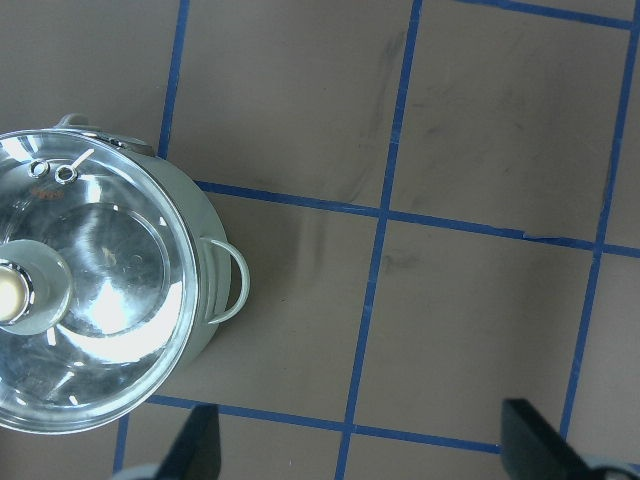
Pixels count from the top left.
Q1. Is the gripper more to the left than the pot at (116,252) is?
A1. No

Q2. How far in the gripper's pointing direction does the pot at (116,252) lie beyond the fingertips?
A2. 11.0 inches

